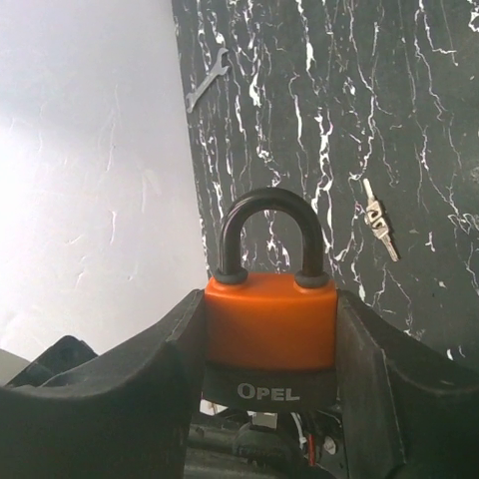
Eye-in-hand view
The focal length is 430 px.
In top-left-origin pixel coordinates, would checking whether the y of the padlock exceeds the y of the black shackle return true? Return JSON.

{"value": "yes"}

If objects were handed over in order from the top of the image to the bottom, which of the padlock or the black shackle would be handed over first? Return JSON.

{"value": "the black shackle"}

